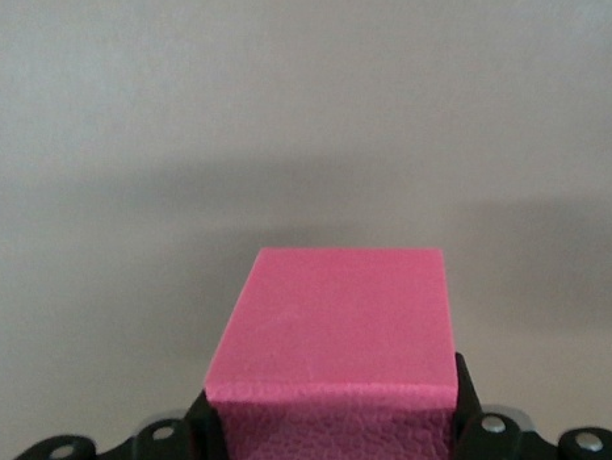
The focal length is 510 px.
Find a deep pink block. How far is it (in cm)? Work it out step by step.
Pixel: (331, 387)
Edge pixels: (208, 375), (455, 375)
Size in the image = 455 − 208 = 247 px
Real size ≈ 5.9 cm
Distance from the camera = focal length × real size ÷ size in the image = 510 × 5.9 ÷ 247 = 12.2 cm
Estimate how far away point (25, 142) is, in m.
0.323
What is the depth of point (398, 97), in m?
0.291
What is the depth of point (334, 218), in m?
0.310
